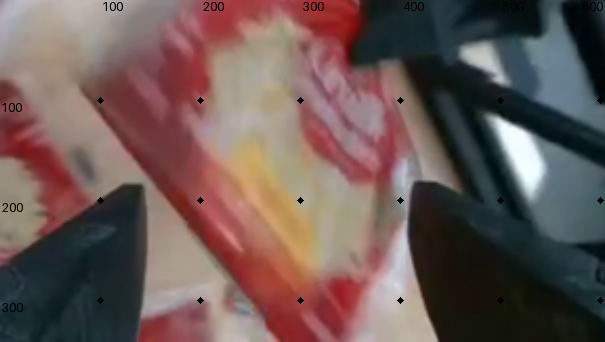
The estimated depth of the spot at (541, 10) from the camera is 0.25 metres.
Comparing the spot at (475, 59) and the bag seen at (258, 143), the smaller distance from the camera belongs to the bag seen at (258, 143).
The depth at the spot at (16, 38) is 0.30 metres.
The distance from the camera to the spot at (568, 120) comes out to 0.54 metres.
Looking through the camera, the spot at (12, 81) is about 0.29 metres away.
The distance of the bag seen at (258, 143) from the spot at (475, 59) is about 0.51 metres.
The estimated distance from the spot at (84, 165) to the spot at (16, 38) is 0.07 metres.
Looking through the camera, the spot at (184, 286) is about 0.36 metres away.
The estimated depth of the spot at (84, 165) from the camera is 0.32 metres.
